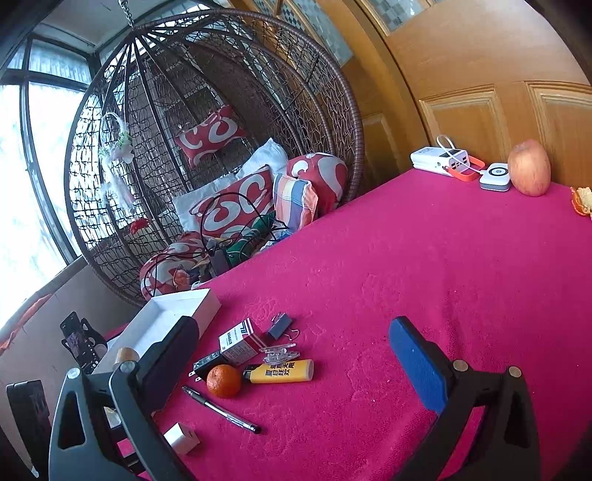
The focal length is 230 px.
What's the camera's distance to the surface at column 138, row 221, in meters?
Roughly 0.679 meters from the viewpoint.
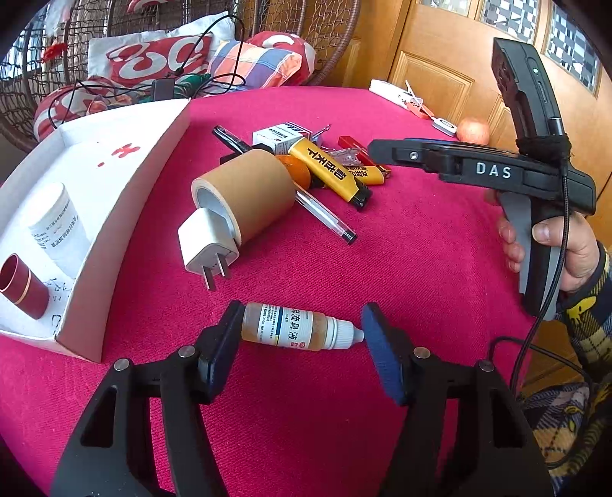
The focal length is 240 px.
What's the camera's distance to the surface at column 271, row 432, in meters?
Roughly 0.087 meters from the viewpoint.
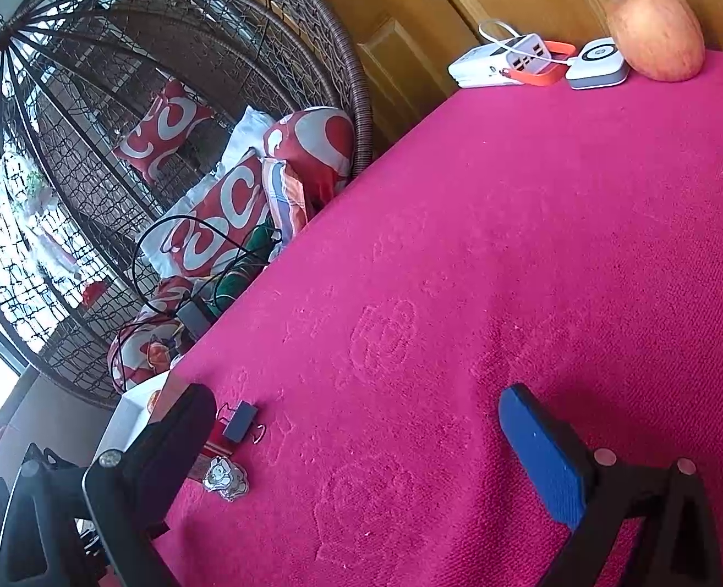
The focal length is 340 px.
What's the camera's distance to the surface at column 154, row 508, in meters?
Roughly 0.062 meters from the viewpoint.
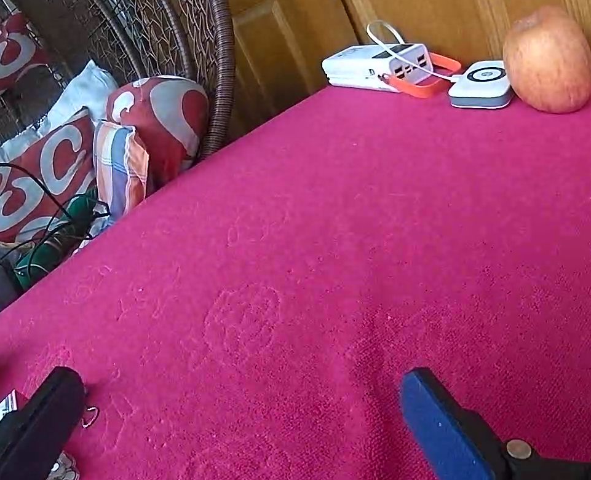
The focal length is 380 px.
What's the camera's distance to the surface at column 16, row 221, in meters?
Roughly 0.672 meters from the viewpoint.
